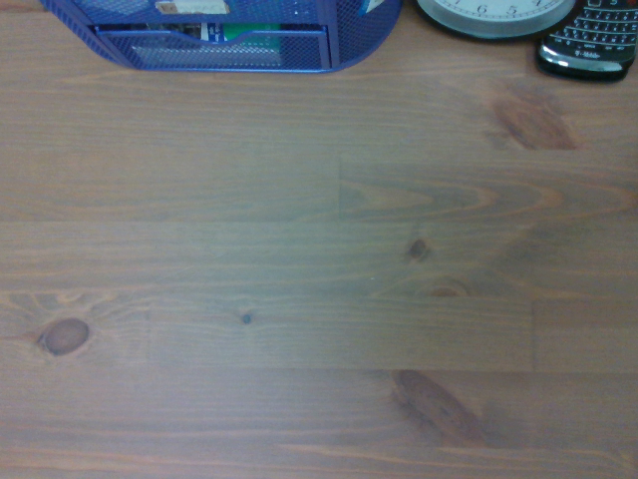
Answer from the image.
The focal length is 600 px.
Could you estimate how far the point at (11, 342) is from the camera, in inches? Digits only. 15.3
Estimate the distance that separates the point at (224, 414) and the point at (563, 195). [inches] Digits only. 10.0
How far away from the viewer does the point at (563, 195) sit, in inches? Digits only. 15.3
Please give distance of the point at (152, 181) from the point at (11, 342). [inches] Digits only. 5.3
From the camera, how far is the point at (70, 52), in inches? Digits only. 16.6
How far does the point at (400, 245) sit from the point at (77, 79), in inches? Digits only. 9.7
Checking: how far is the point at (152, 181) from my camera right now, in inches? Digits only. 15.9
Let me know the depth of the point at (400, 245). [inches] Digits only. 15.3
